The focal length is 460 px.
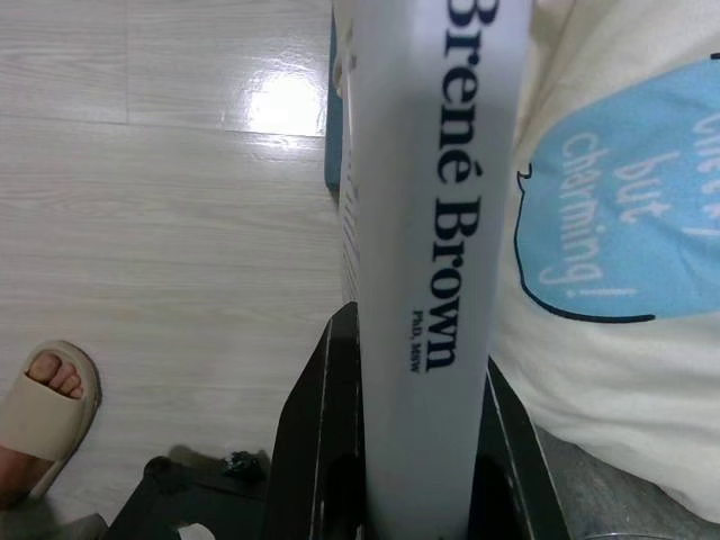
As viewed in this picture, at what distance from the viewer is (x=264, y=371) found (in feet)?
2.143

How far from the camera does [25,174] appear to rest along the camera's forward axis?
59.1 cm

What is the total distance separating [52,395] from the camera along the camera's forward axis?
628 mm

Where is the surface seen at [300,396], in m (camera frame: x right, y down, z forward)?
(-0.010, 0.020, 0.071)

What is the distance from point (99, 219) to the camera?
605 mm

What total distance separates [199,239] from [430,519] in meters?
0.613

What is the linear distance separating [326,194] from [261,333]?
21.6 cm

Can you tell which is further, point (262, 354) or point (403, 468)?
point (262, 354)

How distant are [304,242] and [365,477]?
0.586 m

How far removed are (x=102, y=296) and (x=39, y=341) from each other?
0.344 feet

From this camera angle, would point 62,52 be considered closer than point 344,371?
No

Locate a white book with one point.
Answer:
(428, 226)

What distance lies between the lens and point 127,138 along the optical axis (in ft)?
1.952

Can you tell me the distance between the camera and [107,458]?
0.644 metres

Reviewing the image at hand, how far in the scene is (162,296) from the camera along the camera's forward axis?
629 millimetres

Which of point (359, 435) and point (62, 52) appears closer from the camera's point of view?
point (359, 435)

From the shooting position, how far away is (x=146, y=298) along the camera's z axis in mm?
627

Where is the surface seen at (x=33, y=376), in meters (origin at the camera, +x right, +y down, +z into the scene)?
(-0.457, 0.147, 0.627)
